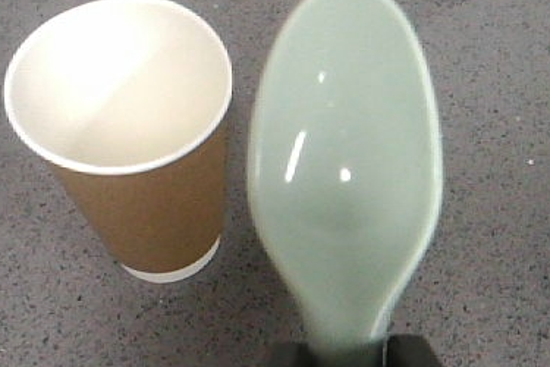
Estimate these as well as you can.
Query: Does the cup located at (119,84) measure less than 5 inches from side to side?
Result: yes
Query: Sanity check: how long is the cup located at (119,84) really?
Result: roughly 5 inches
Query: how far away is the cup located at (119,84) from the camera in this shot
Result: roughly 13 inches
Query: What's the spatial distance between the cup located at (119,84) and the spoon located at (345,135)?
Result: roughly 9 inches
